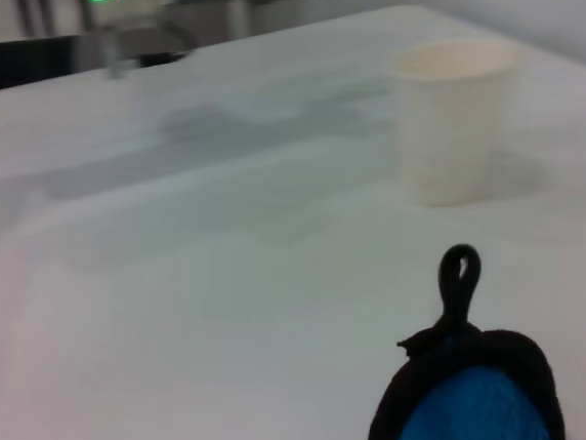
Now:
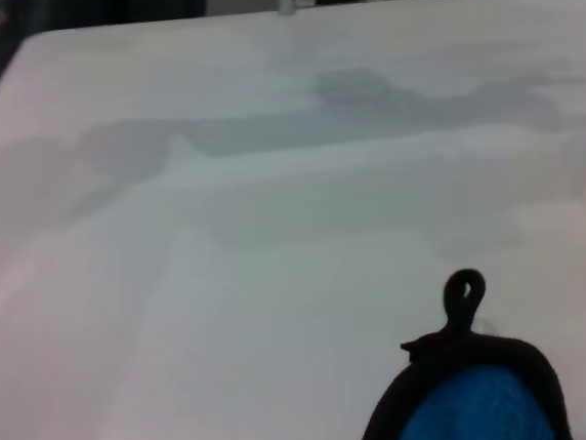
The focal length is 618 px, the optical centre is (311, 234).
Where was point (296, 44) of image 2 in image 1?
[137, 94]
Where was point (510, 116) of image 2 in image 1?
[324, 131]
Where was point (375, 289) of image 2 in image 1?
[213, 283]
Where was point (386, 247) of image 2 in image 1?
[222, 249]
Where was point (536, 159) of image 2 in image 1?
[343, 162]
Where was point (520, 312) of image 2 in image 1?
[329, 279]
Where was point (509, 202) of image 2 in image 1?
[322, 198]
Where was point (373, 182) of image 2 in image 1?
[210, 200]
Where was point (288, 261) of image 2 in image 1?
[136, 275]
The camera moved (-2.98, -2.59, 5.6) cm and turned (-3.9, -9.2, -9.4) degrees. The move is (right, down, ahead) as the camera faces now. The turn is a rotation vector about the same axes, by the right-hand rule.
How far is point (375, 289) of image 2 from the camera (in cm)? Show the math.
Same point in image 1: (213, 283)
Lens distortion: small
With the camera's turn undone = (213, 283) rotated by (3.9, 9.2, 9.4) degrees = (310, 232)
Parallax in x = 310 - 375 = -65 px
Pixels from centre = 310 - 311 = -1 px
Depth = (focal length * move right - pixels from centre * move ahead) / parallax = (618 * (-2.98) - (-1) * 5.6) / (-65) = (-1841.64 - (-5.6)) / (-65) = -1836.04 / (-65) = 28.2 cm
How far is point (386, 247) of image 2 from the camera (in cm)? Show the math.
Same point in image 1: (222, 249)
Lens distortion: small
With the camera's turn undone = (222, 249) rotated by (3.9, 9.2, 9.4) degrees = (324, 201)
Parallax in x = 324 - 386 = -62 px
Pixels from centre = 324 - 311 = 13 px
Depth = (focal length * move right - pixels from centre * move ahead) / parallax = (618 * (-2.98) - 13 * 5.6) / (-62) = (-1841.64 - 72.8) / (-62) = -1914.44 / (-62) = 30.9 cm
